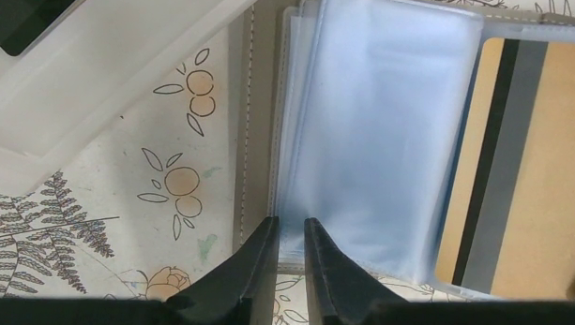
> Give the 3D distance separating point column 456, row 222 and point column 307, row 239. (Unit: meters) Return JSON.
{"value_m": 0.053}
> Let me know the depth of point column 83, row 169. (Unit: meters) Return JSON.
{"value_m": 0.149}
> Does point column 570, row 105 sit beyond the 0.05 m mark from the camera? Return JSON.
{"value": true}
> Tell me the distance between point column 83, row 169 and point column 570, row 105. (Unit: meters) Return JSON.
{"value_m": 0.165}
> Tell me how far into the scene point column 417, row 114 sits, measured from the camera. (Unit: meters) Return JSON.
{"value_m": 0.137}
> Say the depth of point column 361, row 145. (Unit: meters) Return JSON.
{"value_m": 0.141}
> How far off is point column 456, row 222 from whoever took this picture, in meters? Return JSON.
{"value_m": 0.135}
